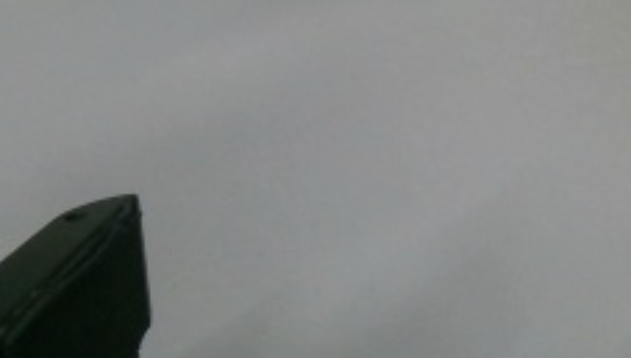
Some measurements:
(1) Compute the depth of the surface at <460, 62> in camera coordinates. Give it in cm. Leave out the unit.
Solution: 18
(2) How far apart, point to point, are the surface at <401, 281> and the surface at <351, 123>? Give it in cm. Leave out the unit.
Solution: 5
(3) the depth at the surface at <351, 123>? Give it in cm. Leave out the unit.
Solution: 16
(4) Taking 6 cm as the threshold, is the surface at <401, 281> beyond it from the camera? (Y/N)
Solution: Y.
